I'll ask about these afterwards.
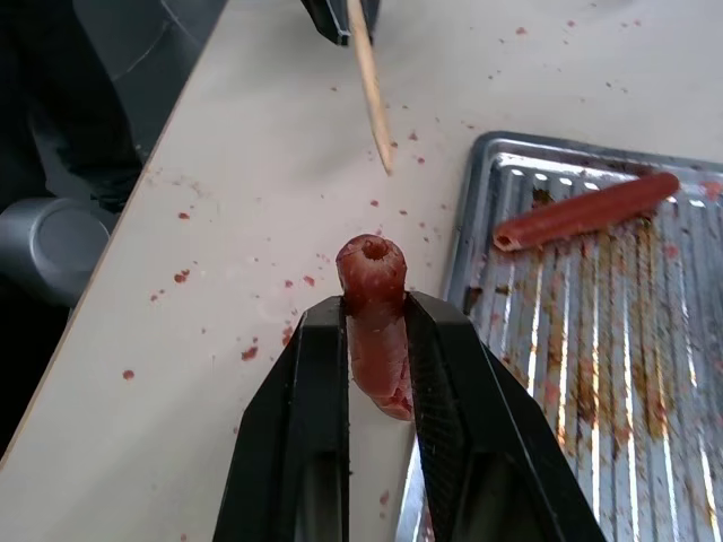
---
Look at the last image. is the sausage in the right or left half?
right
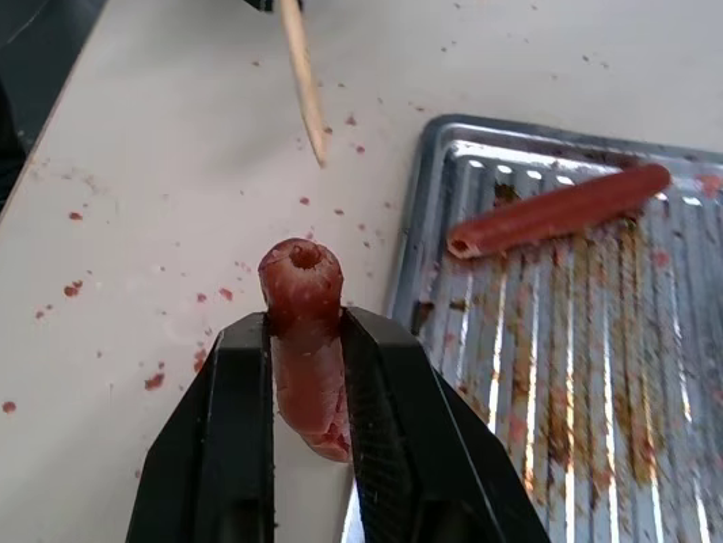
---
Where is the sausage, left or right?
right
